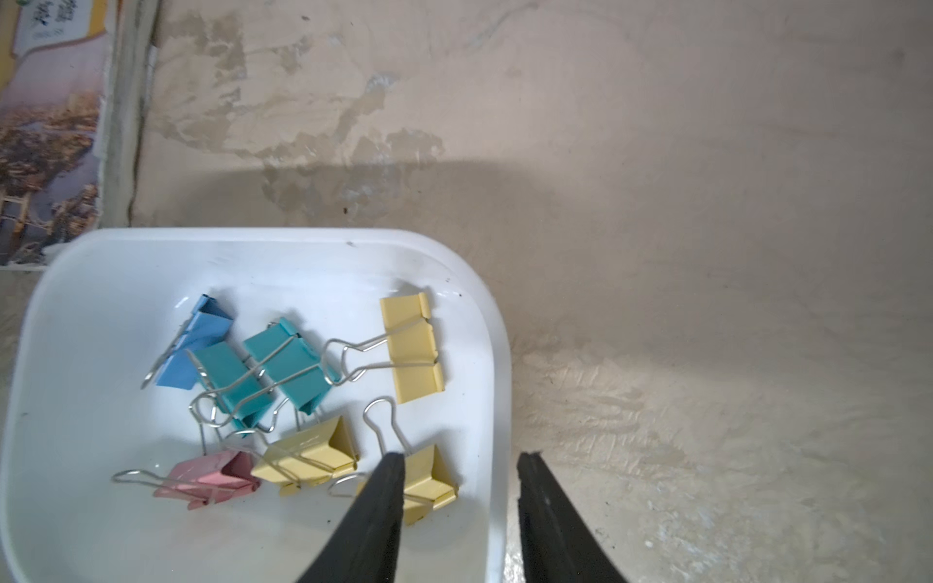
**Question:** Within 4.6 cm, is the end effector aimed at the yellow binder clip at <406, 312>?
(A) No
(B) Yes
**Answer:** B

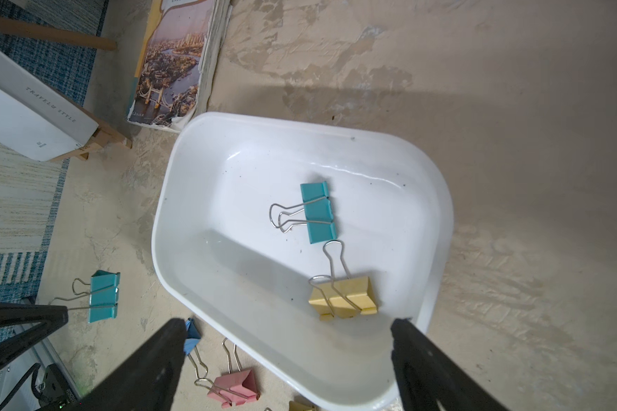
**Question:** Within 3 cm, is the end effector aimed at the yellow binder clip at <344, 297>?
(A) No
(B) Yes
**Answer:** A

